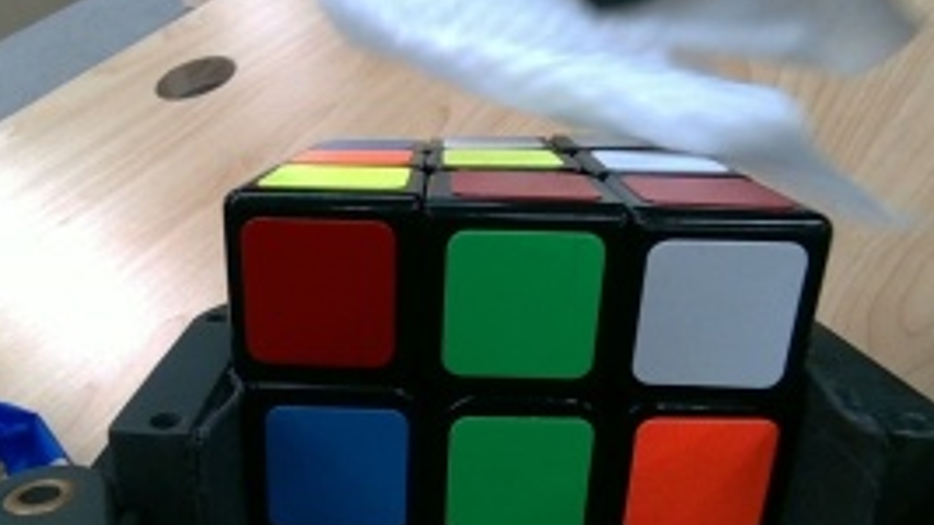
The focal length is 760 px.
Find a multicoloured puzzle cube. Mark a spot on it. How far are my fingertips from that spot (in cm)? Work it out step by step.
Where the fingertips would meet: at (486, 352), depth ≈ 11.2 cm
Multicoloured puzzle cube: at (526, 302), depth ≈ 7.8 cm
Forward = object depth - fingertip depth = 7.8 - 11.2 = -3.4 cm
Right of the fingertips ≈ 0.1 cm
Down from the fingertips ≈ -0.6 cm
Distance = √(forward² + right² + down²) = √((-3.4)² + 0.1² + (-0.6)²) = 3.5 cm
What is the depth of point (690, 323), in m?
0.079
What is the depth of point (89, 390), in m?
0.283
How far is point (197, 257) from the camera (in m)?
0.328
